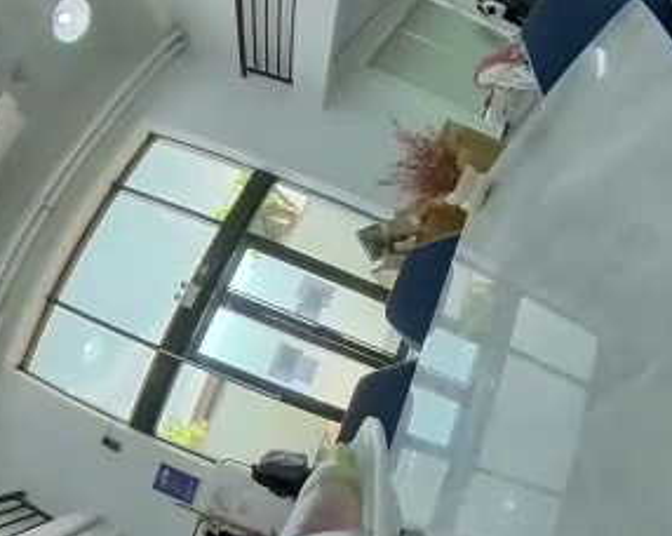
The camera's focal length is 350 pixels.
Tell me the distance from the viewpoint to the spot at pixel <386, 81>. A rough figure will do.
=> I'd say 535 cm.
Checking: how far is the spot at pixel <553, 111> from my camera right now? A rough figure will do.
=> I'd say 64 cm.
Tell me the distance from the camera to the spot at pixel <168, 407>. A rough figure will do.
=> Its depth is about 370 cm.
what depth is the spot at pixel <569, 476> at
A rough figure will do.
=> Maybe 20 cm.
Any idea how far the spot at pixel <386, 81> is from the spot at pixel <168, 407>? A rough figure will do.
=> Roughly 533 cm.
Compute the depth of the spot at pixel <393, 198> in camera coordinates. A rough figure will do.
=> Its depth is about 455 cm.
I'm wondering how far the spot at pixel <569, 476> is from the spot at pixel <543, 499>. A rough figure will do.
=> My estimate is 3 cm.
